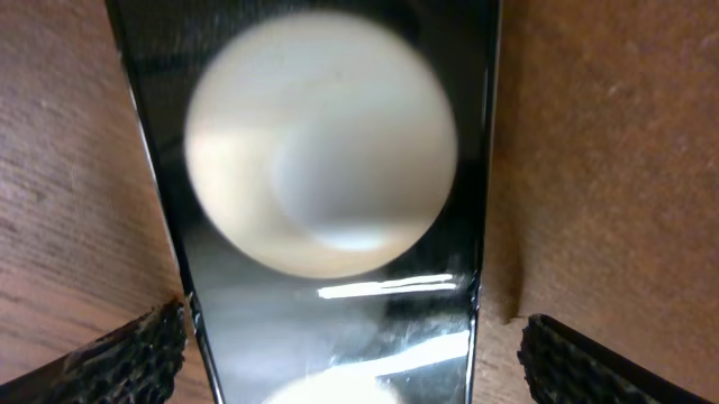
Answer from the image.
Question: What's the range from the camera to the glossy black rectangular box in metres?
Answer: 0.094

